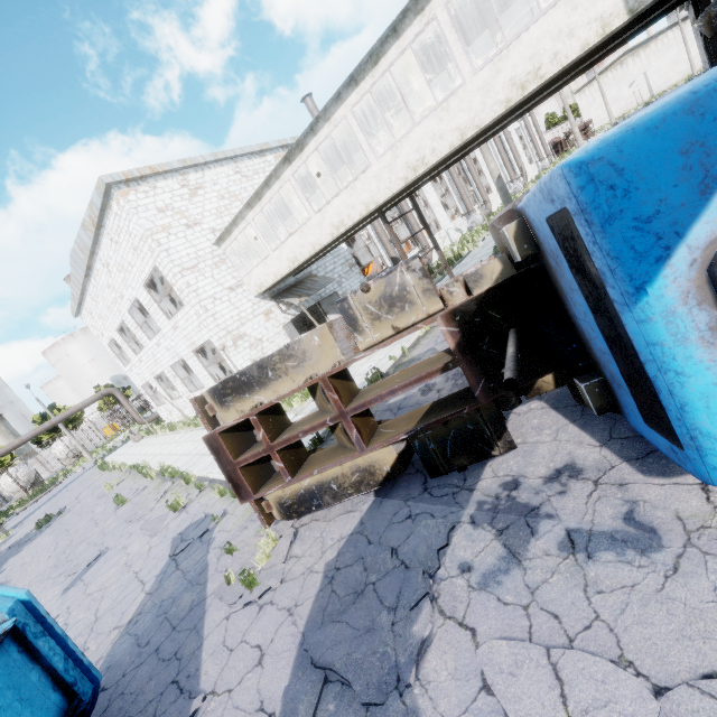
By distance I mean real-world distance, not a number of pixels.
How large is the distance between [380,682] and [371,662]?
0.22m

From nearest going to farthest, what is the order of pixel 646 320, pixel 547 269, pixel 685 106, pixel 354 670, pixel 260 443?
pixel 685 106
pixel 646 320
pixel 354 670
pixel 547 269
pixel 260 443

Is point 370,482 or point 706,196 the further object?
point 370,482

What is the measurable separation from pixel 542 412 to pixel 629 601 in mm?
2941

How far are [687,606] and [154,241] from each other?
59.3ft

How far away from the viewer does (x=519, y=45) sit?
7.38 meters

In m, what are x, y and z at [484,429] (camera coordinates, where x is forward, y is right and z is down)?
(5.21, 1.83, 1.03)

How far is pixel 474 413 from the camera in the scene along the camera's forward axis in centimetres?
520

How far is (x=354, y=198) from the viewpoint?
37.8ft

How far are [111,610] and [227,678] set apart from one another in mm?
4964

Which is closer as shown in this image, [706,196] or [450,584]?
[706,196]

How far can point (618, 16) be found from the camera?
6.43 meters

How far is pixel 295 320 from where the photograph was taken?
28141mm

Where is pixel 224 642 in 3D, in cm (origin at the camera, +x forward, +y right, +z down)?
(498, -186, 395)

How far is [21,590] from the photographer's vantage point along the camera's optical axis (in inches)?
181

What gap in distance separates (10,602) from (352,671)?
4.35 meters

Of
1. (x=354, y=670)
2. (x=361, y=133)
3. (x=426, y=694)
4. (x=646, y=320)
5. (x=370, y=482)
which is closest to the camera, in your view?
(x=646, y=320)

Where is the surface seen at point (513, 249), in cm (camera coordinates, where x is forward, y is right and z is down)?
(420, 182, -128)

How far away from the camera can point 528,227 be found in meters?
4.11

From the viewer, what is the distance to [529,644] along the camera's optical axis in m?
2.99

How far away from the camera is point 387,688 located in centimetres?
335

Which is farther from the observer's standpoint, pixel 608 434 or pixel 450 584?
pixel 608 434

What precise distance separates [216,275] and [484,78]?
1304cm
